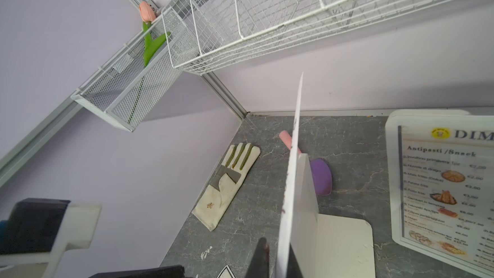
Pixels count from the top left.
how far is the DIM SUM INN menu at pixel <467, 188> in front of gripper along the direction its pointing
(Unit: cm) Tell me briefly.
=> 8.2 cm forward.
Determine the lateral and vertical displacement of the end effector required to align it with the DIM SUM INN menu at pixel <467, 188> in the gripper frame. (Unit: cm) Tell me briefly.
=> It's 18.6 cm to the right and 3.0 cm down.
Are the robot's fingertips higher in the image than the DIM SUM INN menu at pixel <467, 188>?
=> No.
